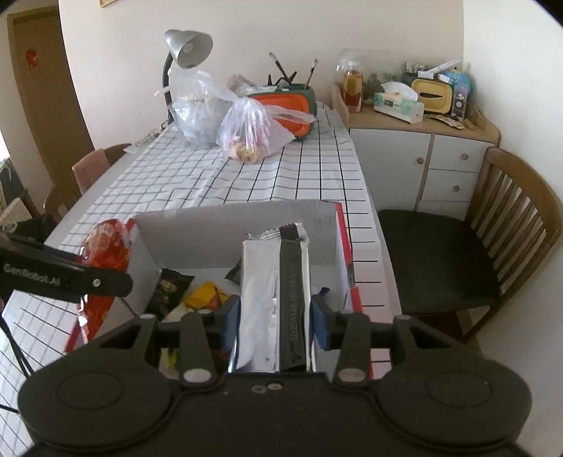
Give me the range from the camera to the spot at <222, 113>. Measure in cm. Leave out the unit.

66.1

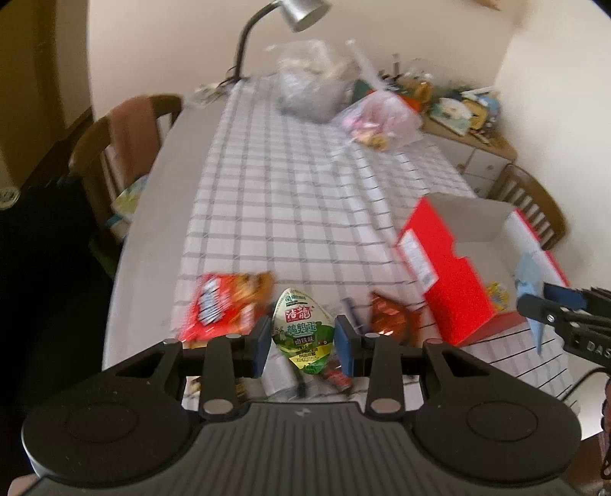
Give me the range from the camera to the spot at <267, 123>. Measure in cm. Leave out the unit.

68.7

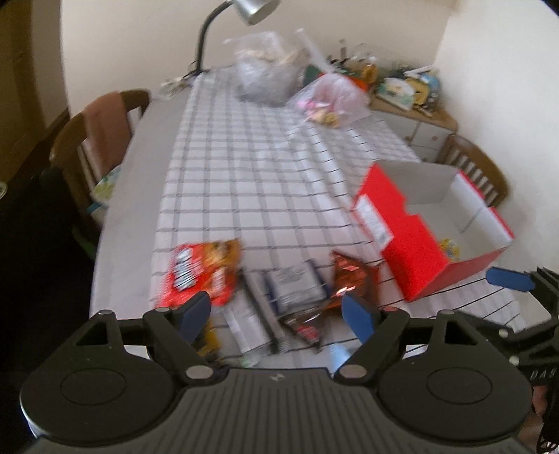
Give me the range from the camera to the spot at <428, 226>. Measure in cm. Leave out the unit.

48.5

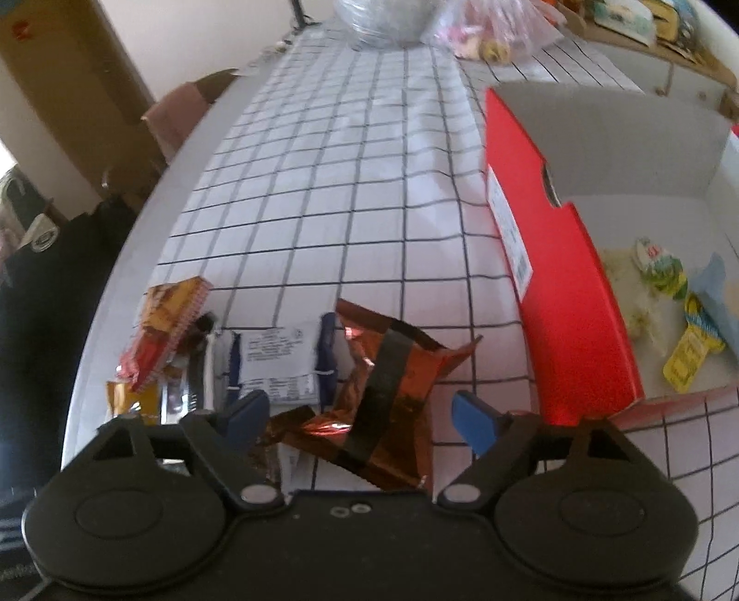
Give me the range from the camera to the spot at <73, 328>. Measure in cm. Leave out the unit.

48.9

